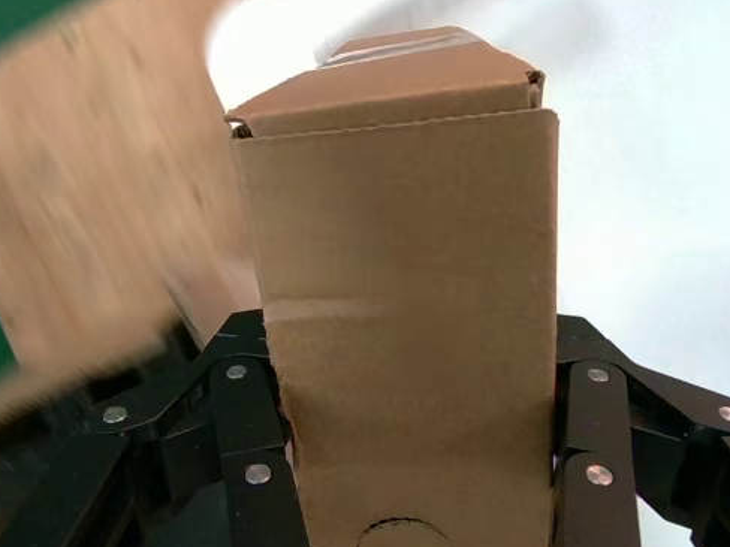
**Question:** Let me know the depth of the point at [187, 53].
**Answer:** 57.0 cm

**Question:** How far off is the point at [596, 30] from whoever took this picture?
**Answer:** 52.7 cm

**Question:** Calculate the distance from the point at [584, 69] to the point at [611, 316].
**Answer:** 19.9 cm

